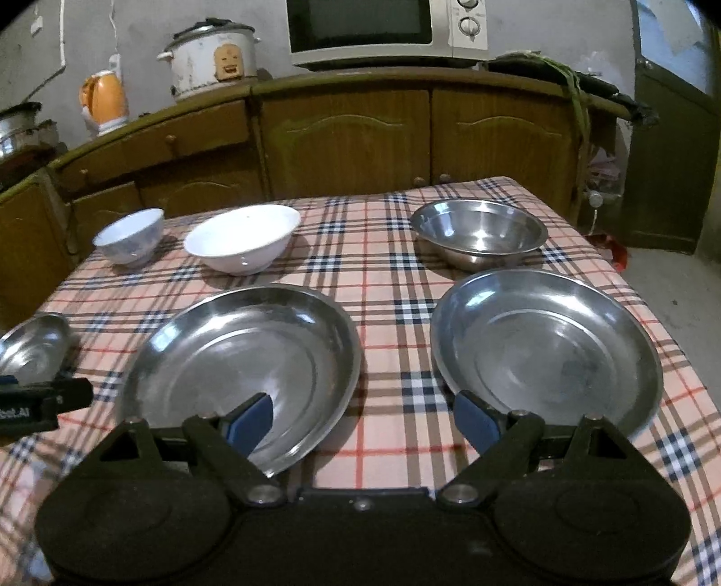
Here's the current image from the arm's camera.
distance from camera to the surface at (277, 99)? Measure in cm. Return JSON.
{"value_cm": 60.0}

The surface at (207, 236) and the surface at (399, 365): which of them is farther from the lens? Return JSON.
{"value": "surface at (207, 236)"}

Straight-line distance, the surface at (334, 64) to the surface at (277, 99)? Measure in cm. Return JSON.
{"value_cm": 17.7}

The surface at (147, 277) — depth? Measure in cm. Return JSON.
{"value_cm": 42.0}

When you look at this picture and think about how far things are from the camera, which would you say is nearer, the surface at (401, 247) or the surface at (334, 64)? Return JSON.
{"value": "surface at (401, 247)"}

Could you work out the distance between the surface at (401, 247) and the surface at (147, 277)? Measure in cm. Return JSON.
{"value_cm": 36.8}

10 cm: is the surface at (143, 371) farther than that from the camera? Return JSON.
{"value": true}

